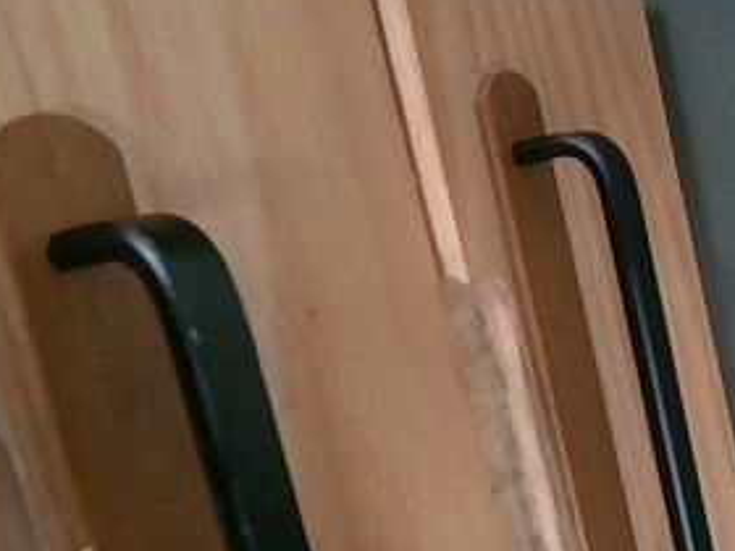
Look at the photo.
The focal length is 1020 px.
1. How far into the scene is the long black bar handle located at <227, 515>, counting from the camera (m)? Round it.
Maybe 0.17m.
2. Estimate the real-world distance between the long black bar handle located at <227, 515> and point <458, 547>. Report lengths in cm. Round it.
11cm or so.
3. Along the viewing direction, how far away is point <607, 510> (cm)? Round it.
31cm, roughly.
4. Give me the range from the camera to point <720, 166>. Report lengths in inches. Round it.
Around 15in.
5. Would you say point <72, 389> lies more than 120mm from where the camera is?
yep
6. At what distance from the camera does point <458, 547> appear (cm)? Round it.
27cm, roughly.
